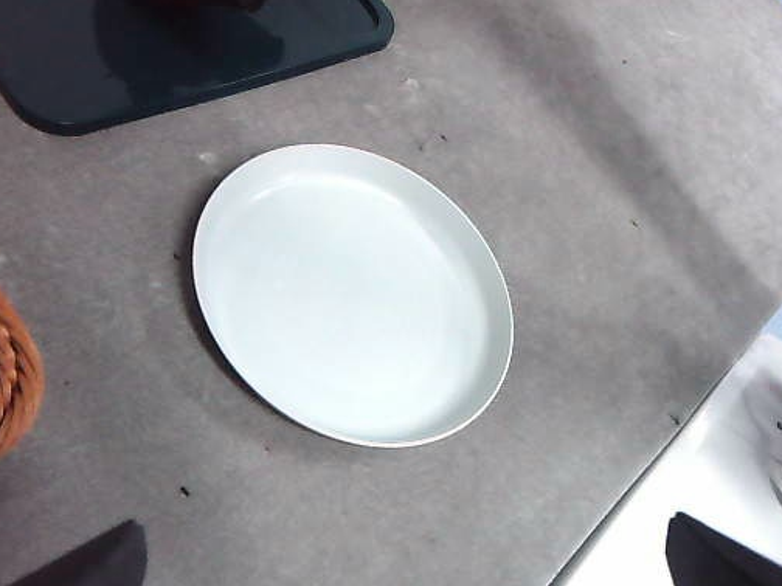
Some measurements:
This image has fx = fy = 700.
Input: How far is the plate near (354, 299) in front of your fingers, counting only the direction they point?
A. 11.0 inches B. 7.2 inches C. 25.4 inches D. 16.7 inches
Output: A.
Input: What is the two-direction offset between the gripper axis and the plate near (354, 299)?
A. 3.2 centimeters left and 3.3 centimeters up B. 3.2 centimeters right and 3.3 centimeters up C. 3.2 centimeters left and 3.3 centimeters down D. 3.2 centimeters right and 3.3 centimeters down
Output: C.
